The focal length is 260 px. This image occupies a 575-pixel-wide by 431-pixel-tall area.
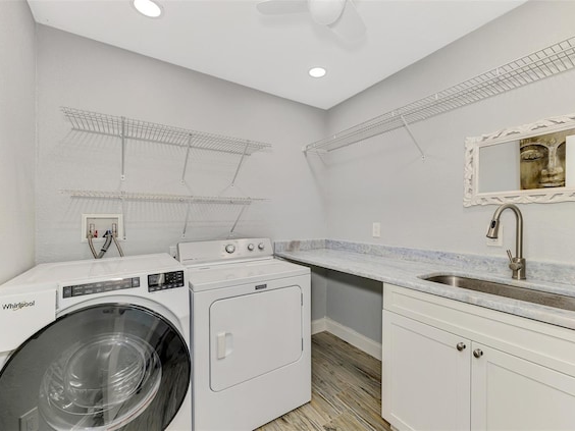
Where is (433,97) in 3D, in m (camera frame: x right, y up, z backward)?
(0.96, 0.77, -1.68)

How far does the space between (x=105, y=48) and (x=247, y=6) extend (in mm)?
1090

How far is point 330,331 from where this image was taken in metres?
2.78

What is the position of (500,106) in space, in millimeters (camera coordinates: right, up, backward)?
(1260, 644, -1499)

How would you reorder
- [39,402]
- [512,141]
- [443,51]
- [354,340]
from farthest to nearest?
1. [354,340]
2. [443,51]
3. [512,141]
4. [39,402]

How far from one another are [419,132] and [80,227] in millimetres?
2464

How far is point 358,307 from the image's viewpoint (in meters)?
2.45

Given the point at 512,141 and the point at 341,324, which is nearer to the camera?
the point at 512,141

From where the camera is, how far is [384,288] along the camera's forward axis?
59.5 inches

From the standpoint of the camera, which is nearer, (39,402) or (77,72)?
(39,402)

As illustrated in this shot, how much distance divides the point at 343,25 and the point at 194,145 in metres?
1.37

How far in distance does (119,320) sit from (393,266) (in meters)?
1.61

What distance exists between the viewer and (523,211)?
1.40 metres

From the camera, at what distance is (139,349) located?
4.17ft

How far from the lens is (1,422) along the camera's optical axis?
39.1 inches

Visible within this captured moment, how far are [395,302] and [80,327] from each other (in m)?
1.50

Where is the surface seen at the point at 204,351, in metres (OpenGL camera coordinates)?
(-0.44, -0.72, -1.43)

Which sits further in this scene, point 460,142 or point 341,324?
point 341,324

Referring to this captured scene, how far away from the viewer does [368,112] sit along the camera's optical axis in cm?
239

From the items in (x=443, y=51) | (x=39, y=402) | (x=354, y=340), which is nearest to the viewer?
(x=39, y=402)

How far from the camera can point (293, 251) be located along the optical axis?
2619mm

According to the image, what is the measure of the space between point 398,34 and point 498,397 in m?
2.02

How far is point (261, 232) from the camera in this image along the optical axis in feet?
8.16
